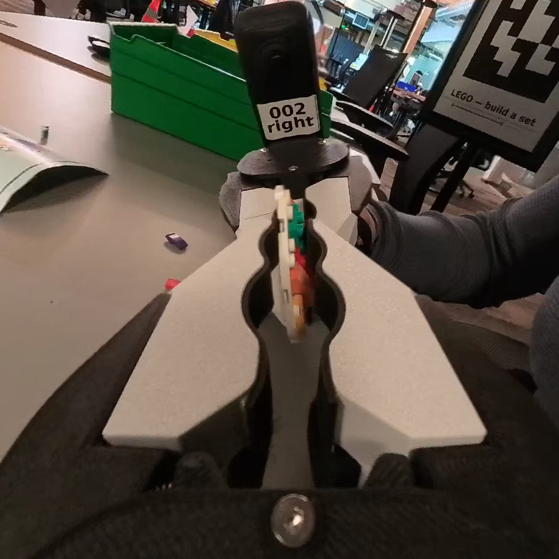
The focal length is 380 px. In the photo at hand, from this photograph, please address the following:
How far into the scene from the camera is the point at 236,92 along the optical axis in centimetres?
45.2

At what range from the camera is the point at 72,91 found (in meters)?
0.508

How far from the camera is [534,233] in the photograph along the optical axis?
0.337 metres

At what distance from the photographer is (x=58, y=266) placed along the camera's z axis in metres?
0.240

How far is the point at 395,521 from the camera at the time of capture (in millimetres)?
51

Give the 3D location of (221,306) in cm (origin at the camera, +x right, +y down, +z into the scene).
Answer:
(-1.4, 0.6, 9.3)

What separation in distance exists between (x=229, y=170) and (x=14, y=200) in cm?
24.7

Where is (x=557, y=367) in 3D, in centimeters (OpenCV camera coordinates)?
(17.3, 5.4, 23.0)

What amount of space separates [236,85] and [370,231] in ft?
0.866

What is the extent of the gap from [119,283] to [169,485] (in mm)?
204

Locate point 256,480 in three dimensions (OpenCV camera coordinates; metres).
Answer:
(-0.010, 0.088, 0.175)

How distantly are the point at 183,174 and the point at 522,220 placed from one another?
348 mm

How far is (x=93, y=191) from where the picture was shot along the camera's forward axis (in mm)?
324

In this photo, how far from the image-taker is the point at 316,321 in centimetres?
28.4

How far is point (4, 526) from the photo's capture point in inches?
2.23

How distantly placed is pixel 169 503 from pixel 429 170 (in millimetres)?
1121

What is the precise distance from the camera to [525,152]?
23.44 inches
